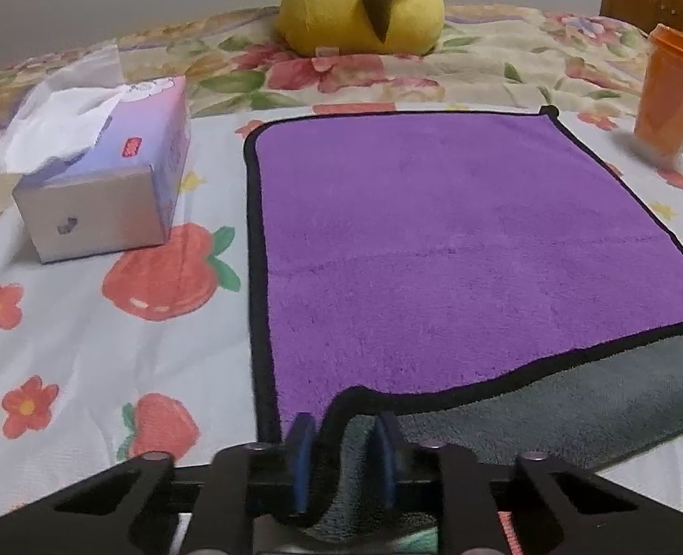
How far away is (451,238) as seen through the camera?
263 mm

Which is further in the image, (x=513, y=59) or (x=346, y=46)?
(x=513, y=59)

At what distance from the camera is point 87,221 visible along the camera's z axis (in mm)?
239

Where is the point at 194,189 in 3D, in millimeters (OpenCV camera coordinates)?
(-99, -60, 303)

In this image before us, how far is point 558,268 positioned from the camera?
0.812 feet

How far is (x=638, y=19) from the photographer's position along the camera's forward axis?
1.298m

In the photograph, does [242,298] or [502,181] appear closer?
[242,298]

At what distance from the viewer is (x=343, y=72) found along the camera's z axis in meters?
0.528

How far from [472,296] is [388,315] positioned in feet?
0.150

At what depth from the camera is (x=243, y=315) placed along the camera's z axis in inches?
8.67

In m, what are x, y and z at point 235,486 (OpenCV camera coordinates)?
(-0.020, 0.038, 0.079)

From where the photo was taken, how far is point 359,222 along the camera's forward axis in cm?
27.0

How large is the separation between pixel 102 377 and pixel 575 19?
1.109 metres

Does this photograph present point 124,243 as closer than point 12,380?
No

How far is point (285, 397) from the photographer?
0.604 feet

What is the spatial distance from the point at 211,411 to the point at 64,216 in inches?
5.85

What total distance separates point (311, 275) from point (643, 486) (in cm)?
18.7
